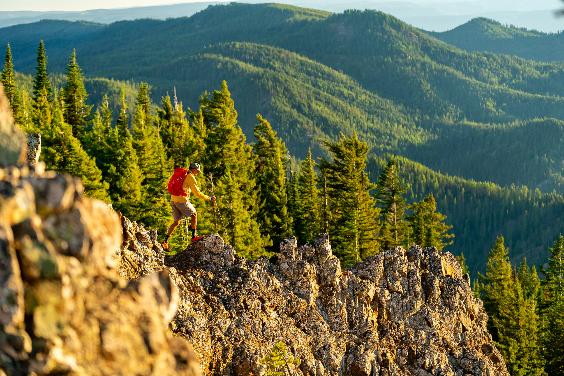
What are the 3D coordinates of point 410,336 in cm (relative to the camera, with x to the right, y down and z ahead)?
(688, 794, 2292)

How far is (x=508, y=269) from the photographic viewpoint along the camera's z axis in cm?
6444

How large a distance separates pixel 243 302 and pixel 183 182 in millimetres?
5239

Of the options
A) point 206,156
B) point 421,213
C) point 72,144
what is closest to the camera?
point 72,144

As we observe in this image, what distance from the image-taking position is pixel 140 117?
57469 mm

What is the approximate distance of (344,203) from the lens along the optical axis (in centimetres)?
4594

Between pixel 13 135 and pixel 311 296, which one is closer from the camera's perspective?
pixel 13 135

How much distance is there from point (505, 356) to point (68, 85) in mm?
72534

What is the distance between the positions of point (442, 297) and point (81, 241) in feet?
89.9

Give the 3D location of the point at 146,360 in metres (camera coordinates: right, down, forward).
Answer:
(-1.58, 2.03, 5.04)

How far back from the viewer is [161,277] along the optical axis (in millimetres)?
5695

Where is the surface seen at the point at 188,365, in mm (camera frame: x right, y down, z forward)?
(-1193, 2272, 5484)

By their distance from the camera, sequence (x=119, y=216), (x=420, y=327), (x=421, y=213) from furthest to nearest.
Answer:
(x=421, y=213), (x=420, y=327), (x=119, y=216)

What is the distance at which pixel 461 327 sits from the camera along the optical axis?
2756cm

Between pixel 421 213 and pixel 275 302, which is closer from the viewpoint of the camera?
pixel 275 302

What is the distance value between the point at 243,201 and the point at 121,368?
39.9 metres

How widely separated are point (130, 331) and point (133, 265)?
9564mm

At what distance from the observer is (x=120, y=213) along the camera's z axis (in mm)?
14617

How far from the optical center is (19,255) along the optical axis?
436cm

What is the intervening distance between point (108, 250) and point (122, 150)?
39.6 metres

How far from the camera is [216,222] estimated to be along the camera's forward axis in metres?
37.1

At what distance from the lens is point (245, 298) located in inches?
658

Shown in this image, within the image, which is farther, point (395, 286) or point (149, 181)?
point (149, 181)
